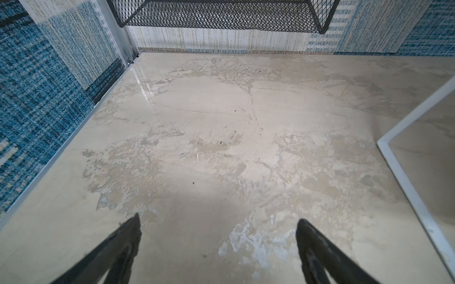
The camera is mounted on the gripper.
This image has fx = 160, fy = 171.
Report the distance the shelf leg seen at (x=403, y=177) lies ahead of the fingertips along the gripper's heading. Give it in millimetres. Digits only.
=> 74
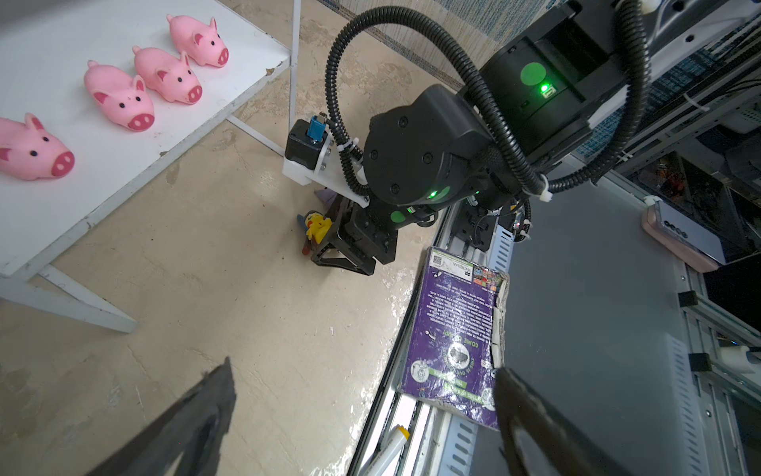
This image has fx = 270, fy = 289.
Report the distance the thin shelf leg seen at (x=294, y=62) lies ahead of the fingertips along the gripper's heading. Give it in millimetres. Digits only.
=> 281
